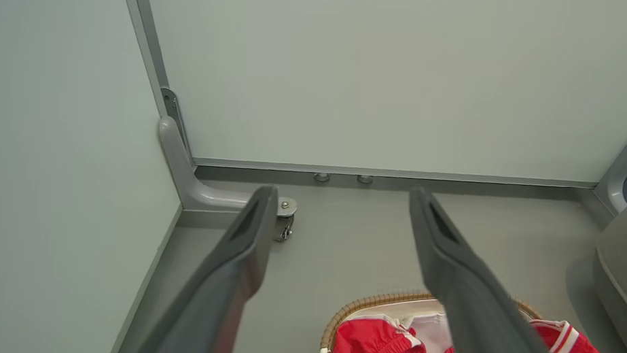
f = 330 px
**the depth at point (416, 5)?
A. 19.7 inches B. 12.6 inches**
A.

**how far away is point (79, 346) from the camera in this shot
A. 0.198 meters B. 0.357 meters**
B.

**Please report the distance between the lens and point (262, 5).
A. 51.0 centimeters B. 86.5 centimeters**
A.

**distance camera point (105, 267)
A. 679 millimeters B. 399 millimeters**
B.

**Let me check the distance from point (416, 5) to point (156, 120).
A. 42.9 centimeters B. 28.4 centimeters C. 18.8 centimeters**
A.

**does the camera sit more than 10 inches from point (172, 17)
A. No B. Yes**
B.

